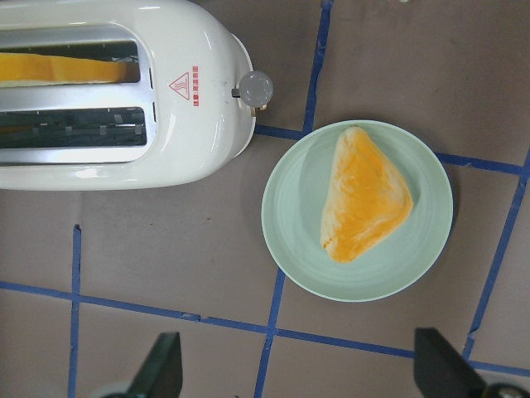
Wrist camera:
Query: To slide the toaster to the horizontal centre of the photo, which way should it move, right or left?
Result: Right.
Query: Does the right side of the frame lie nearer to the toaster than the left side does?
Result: No.
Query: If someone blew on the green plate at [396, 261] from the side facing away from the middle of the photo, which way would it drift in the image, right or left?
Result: Left.
